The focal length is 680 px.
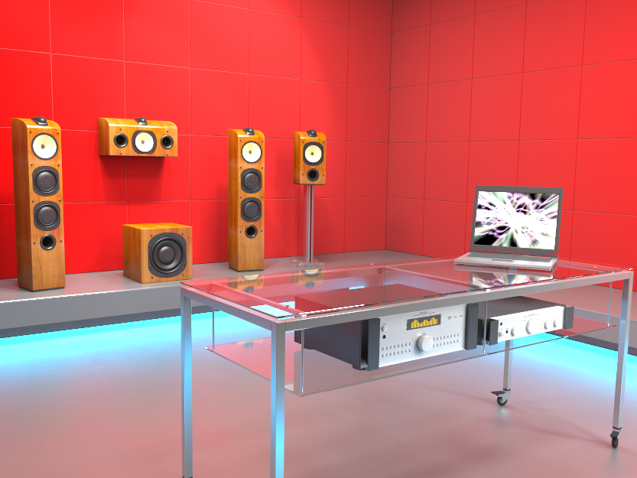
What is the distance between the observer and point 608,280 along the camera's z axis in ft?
7.88

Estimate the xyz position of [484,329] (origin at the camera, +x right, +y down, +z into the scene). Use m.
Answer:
(0.51, 0.28, 2.08)

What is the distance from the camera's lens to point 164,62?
5017mm

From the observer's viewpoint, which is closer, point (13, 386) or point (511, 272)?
point (511, 272)

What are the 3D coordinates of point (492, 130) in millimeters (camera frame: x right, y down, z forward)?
(1372, -854, 5335)

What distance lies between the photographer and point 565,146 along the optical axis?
15.8 feet

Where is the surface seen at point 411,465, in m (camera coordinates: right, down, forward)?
(0.33, 0.80, 2.38)

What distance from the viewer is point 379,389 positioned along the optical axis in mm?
3179

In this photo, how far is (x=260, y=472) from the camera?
2.31 meters

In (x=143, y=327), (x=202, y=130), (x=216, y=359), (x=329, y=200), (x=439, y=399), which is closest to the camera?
(x=439, y=399)

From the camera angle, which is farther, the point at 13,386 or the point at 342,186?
the point at 342,186

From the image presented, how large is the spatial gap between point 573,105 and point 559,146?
29 centimetres

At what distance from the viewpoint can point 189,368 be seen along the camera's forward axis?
2.06m

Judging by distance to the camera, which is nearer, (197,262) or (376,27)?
(197,262)

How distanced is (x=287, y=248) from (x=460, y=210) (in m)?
1.49

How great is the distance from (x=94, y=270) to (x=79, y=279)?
31 cm

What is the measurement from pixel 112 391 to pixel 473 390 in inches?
65.9

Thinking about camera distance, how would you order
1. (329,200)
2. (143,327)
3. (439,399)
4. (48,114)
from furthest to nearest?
(329,200) → (48,114) → (143,327) → (439,399)

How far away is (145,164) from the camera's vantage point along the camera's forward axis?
5012 mm

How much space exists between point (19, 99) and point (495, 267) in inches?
136

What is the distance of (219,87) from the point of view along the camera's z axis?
17.4ft

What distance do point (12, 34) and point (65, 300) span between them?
180 centimetres

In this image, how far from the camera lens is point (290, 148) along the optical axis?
18.8ft
